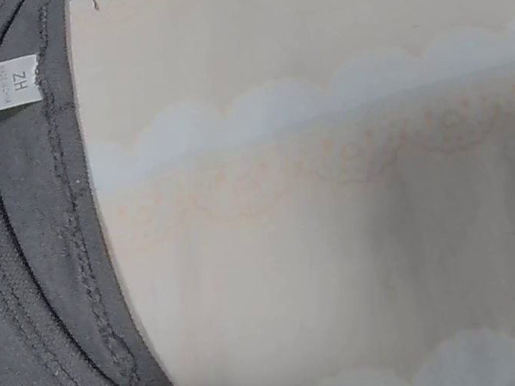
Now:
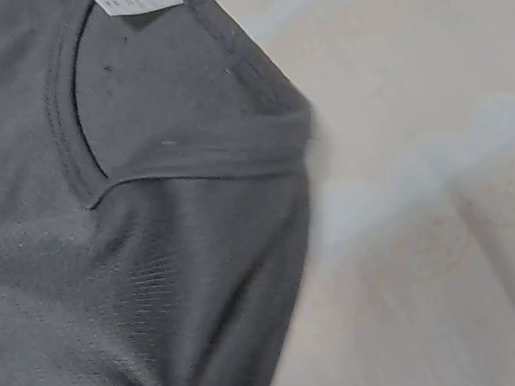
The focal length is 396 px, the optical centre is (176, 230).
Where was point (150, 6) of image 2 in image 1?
[1, 101]
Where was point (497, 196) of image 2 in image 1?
out of view
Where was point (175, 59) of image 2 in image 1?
[10, 191]
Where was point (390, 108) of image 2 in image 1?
[216, 356]
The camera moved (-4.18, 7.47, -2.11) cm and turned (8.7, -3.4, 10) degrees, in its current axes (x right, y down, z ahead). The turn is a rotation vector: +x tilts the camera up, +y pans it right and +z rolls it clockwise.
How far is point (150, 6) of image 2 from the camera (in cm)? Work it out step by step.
Match in image 1: (1, 101)
Lens distortion: too large to triangulate
Depth: about 14.6 cm
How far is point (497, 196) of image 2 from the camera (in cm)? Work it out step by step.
Match in image 1: out of view, so can't triangulate
Depth: about 8.6 cm
